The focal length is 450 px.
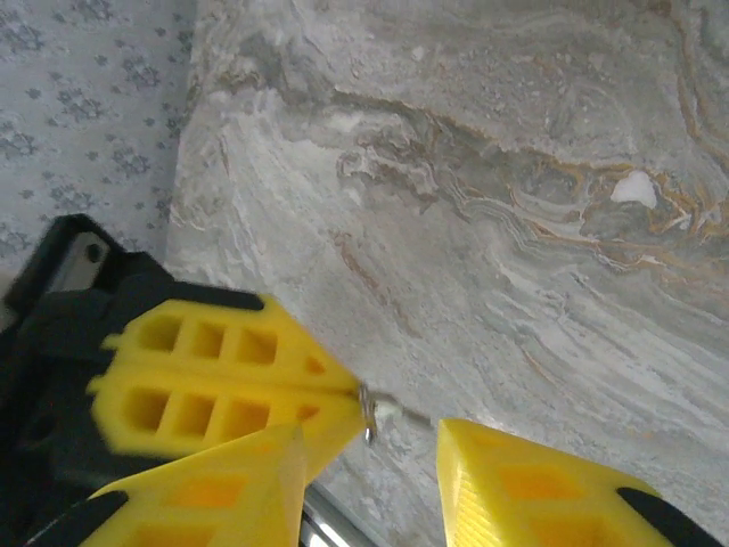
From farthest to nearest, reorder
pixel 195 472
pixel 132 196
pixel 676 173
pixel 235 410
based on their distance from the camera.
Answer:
1. pixel 132 196
2. pixel 676 173
3. pixel 235 410
4. pixel 195 472

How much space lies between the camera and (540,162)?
0.864 feet

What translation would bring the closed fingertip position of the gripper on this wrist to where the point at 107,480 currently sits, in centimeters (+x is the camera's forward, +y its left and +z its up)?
(1.1, 6.3, -1.4)

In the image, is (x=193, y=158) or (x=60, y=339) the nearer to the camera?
(x=60, y=339)

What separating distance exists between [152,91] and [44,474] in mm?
596

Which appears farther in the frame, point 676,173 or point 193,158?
point 193,158

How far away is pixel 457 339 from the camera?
0.30 m

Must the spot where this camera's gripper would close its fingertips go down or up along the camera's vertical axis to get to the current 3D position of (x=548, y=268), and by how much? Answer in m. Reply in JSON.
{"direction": "up", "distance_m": 0.038}

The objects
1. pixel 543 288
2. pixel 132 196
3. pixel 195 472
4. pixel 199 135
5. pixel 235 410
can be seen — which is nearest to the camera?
pixel 195 472

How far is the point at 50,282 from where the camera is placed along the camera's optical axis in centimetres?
15.0

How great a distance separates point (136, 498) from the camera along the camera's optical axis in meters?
0.06

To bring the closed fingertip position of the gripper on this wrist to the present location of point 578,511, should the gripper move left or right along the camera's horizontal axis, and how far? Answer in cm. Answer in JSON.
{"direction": "right", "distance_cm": 2.7}

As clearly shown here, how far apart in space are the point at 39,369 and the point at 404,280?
0.785ft

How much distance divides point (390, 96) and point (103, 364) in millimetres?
283

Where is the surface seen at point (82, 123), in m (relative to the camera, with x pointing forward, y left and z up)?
(0.542, 0.350, 0.184)

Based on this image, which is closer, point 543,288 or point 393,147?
point 543,288

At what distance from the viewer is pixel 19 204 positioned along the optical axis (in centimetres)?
51.7

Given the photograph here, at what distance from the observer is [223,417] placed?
4.49 inches

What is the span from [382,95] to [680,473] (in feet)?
1.00

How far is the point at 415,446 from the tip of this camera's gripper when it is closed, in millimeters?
252

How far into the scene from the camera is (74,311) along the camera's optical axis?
0.14m

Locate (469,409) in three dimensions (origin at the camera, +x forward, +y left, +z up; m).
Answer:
(0.296, -0.069, -0.091)

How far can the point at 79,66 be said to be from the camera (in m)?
0.52

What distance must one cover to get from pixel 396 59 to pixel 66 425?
0.31 meters

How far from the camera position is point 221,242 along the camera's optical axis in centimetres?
49.9

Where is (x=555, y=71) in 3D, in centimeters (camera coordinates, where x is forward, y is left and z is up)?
(25.6, -11.0, 11.7)

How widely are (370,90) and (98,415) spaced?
308 millimetres
